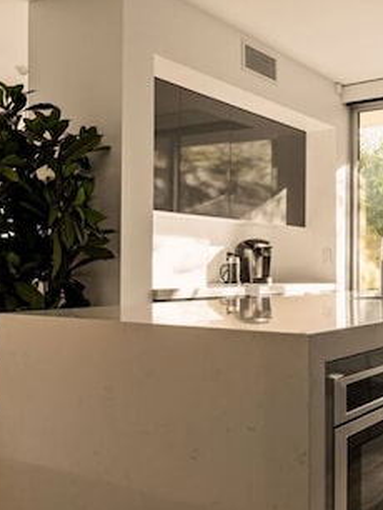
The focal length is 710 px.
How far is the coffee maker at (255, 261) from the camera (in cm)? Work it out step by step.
Edges: (253, 238), (253, 283)
Actual size ≈ 31.5 cm
Apparent size = 283 − 238 = 45 px
Depth = focal length × actual size / apparent size = 710 × 31.5 / 45 = 497.0 cm
